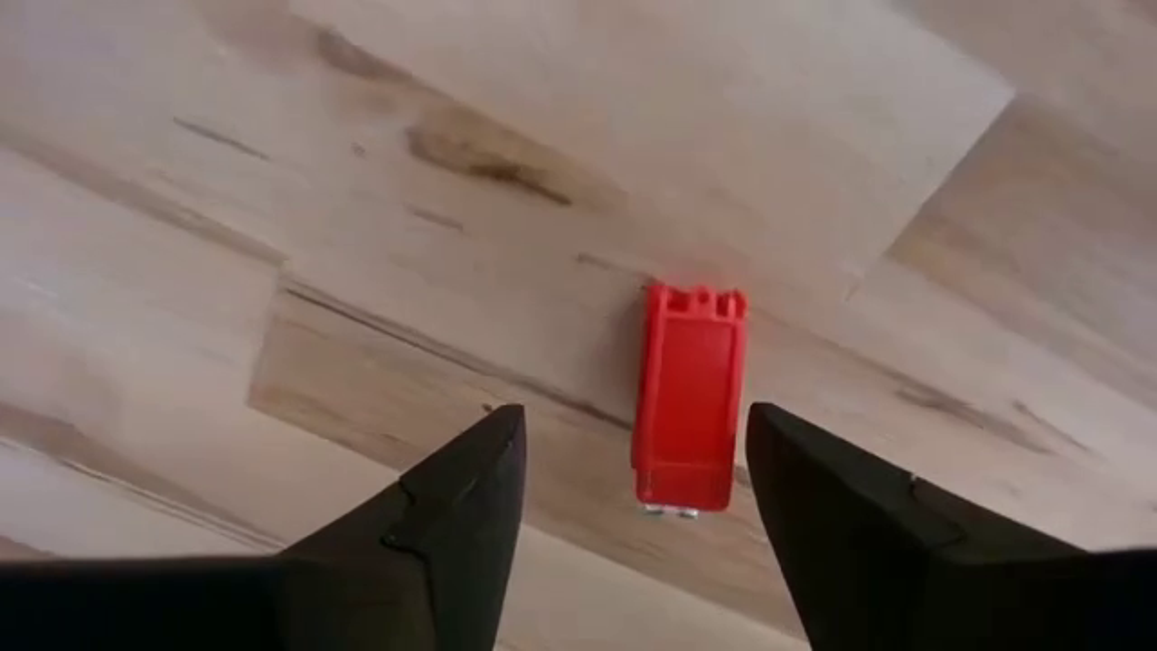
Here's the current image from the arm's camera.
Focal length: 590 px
Q: The small red stapler less wide than 0.76 centimetres? (Y/N)
A: N
Q: Roughly how long would you say the small red stapler is in cm?
A: 4.5 centimetres
